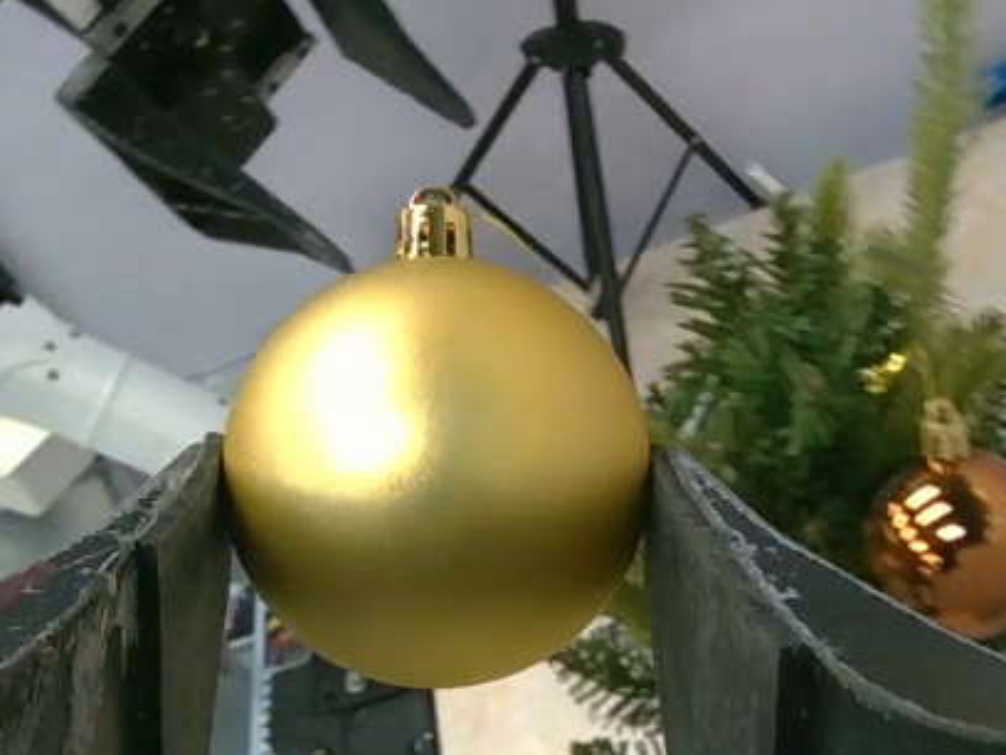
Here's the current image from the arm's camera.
Prompt: How wide is the gold bauble at (432, 418), for grasping purposes?
1) 3.4 cm
2) 5.3 cm
3) 2.2 cm
4) 1.4 cm
Response: 2)

Prompt: Which sits closer to the camera, the copper bauble at (962, 534) or the gold bauble at (432, 418), in this frame?
1) the gold bauble
2) the copper bauble
Response: 1)

